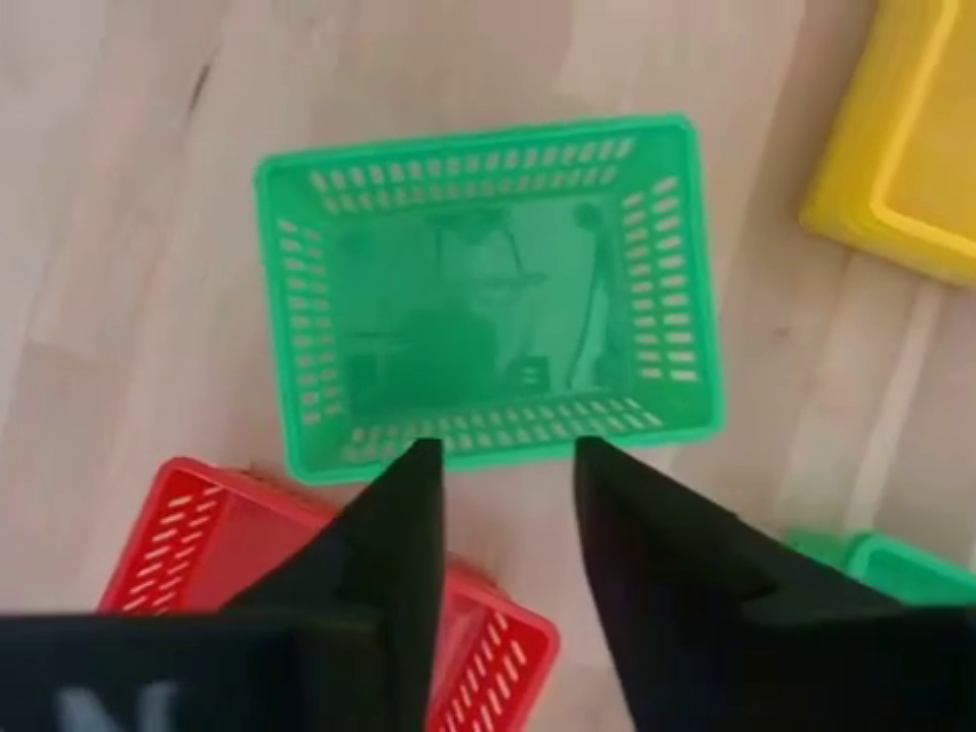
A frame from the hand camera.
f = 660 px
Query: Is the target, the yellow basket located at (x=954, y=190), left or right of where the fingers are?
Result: right
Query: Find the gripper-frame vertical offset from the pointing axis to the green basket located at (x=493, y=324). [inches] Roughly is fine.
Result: 1in down
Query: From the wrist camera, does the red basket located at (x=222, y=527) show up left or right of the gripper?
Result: left
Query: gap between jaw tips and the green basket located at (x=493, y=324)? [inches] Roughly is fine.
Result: ~7in
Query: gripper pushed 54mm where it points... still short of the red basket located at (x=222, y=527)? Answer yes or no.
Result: yes
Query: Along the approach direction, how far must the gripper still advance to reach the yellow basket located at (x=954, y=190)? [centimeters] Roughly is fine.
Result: ~18cm
